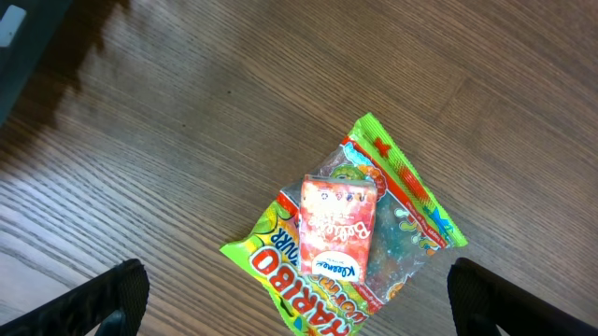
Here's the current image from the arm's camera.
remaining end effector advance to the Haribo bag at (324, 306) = 10.2 cm
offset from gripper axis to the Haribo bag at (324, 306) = right by 2.1 cm; down by 13.9 cm
